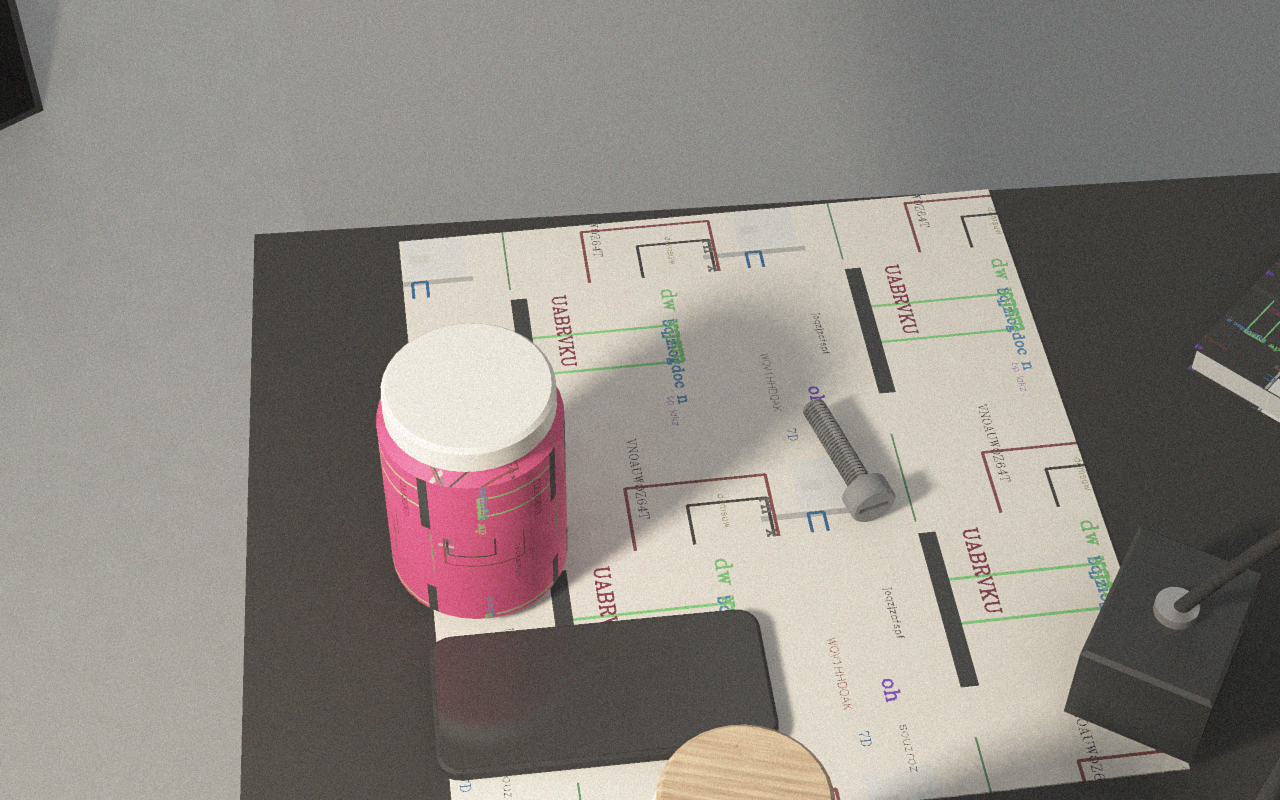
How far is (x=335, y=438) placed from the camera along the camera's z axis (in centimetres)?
106.9

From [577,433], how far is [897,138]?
25.76 inches

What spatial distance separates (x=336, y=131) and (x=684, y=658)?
72.8cm

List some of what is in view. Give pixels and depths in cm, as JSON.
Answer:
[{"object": "jar", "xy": [474, 470], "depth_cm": 91.7}]

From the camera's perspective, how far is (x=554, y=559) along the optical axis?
3.253 ft

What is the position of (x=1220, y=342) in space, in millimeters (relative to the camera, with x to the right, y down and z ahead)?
(288, -29, 1094)

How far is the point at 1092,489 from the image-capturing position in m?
1.052

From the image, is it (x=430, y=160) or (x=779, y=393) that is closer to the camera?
(x=779, y=393)

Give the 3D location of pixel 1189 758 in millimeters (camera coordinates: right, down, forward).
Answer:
(236, 154, 948)

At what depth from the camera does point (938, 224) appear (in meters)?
1.169

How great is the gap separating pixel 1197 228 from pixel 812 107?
0.493m

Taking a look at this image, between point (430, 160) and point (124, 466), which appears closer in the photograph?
point (430, 160)

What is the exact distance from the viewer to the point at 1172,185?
46.93 inches

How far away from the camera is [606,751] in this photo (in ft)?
3.097

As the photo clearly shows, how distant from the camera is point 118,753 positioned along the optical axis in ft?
6.404

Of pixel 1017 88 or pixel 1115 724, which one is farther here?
pixel 1017 88

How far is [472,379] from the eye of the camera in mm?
933

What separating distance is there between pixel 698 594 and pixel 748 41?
0.655 meters
